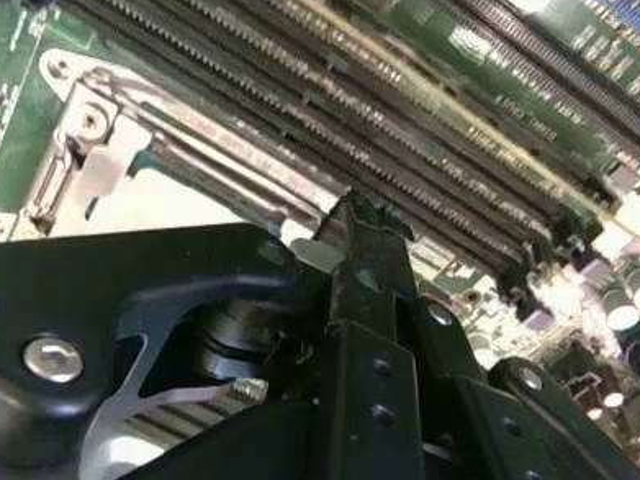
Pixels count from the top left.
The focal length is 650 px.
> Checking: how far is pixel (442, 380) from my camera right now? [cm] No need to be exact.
10 cm
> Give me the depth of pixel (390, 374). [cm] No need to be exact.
9 cm
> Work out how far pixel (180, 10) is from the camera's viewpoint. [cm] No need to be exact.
15 cm
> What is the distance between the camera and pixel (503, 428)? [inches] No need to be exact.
3 in
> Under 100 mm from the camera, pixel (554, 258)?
no
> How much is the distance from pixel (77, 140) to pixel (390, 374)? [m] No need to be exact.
0.11 m
